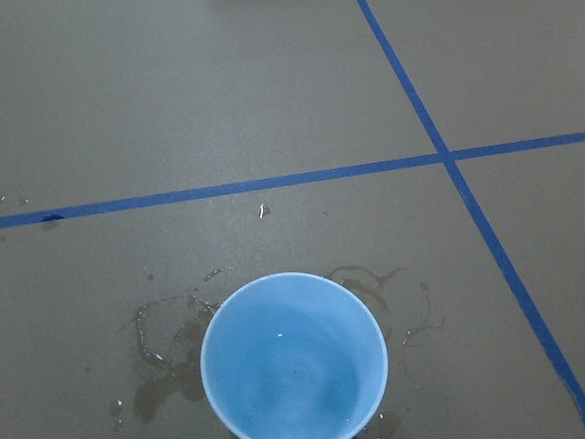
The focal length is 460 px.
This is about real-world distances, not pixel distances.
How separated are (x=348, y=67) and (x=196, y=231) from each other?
22.5cm

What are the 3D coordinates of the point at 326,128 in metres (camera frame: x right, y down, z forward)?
(0.029, -0.077, 0.389)

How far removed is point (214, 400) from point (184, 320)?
113 millimetres

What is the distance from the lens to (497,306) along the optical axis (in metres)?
0.296

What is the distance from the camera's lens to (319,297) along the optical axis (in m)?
0.220

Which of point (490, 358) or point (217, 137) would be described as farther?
point (217, 137)

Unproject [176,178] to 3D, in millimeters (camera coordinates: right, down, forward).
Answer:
(-88, -32, 353)

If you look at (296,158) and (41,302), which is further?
(296,158)

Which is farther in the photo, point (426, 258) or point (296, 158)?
point (296, 158)

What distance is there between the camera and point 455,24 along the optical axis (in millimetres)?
484

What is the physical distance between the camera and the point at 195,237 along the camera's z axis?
1.057ft

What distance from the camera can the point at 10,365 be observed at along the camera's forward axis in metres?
0.268

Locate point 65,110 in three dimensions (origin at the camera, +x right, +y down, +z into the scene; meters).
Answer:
(-0.194, -0.093, 0.394)

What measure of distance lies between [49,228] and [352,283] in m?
0.214

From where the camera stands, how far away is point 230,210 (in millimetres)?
336

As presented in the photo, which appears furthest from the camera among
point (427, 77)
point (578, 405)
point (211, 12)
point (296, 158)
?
point (211, 12)

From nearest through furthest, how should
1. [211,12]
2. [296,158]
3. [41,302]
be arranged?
[41,302] < [296,158] < [211,12]

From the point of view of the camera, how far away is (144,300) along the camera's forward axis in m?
0.294

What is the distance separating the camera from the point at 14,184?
34.6cm

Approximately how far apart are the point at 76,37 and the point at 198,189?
0.778 ft

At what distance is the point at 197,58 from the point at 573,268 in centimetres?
36.3

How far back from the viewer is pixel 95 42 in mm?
450

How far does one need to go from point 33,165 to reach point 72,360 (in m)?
0.168
